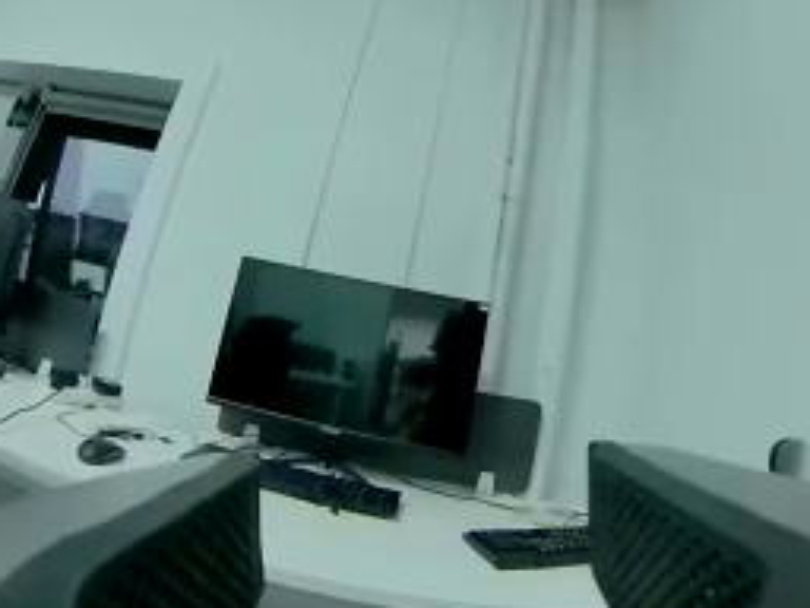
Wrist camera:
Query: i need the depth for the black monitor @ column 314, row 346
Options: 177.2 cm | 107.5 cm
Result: 107.5 cm
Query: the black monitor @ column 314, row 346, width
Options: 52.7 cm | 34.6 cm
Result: 34.6 cm
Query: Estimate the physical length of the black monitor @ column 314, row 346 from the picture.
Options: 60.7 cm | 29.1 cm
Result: 60.7 cm
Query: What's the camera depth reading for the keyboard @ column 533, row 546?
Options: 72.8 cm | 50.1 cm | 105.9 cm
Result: 72.8 cm
